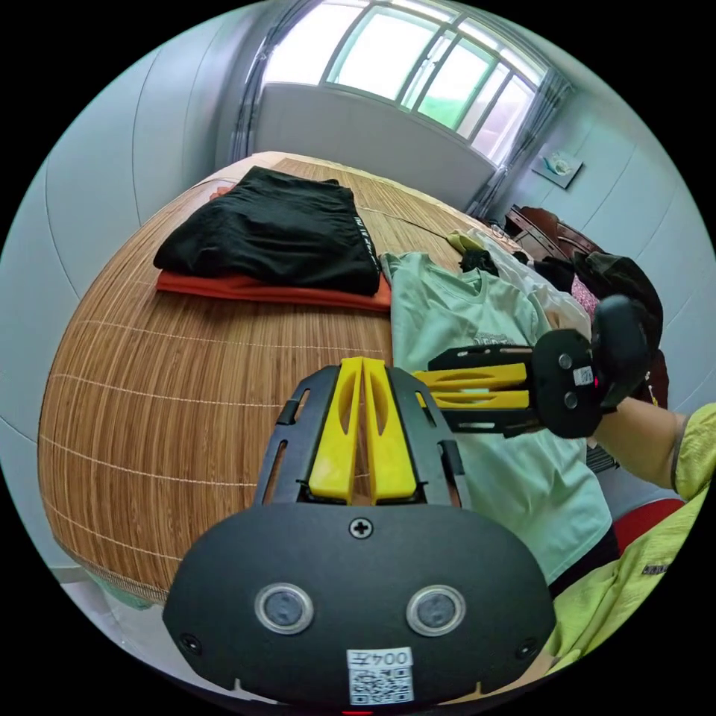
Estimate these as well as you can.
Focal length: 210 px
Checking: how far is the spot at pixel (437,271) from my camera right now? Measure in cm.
Maybe 38.4 cm.

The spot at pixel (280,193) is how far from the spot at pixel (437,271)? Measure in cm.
Roughly 32.7 cm in a straight line.

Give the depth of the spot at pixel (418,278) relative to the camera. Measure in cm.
I'd say 33.2 cm.

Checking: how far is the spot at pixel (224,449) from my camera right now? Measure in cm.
Depth: 12.9 cm.

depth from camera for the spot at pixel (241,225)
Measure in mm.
193 mm.

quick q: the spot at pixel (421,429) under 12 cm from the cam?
Yes.

